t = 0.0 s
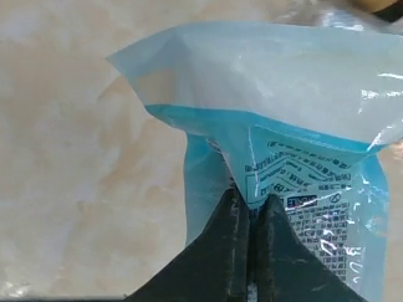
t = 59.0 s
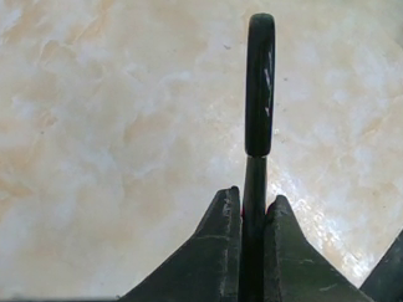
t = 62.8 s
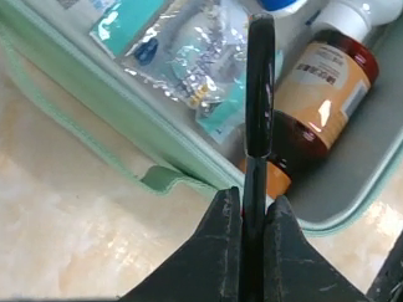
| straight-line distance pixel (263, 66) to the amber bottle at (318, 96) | 17.8 cm |
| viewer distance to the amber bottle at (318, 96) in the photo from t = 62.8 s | 28.2 cm |
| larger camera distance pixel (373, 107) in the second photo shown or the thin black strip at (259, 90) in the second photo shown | pixel (373, 107) in the second photo shown |
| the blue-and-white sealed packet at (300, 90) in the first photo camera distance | 12.3 cm |
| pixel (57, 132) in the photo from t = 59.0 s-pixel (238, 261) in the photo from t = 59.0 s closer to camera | pixel (238, 261) in the photo from t = 59.0 s |
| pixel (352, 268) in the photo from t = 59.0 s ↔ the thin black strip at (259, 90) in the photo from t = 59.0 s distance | 27.3 cm |
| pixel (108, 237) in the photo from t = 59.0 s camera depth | 32.2 cm |
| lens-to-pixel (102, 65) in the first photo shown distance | 28.0 cm |
